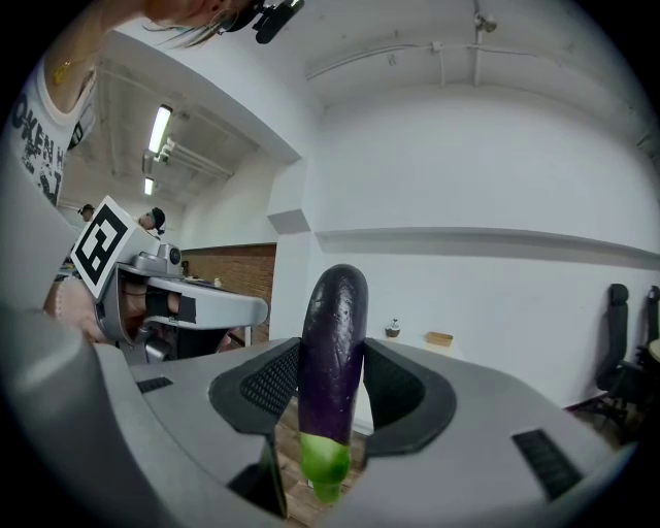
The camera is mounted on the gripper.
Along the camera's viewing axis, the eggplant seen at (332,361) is 0.3 ft out.
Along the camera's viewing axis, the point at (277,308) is 4.6 ft out.
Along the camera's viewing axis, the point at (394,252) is 3.8 ft out.
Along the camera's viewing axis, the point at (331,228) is 4.1 ft out.
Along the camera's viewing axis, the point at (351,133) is 4.2 ft out.
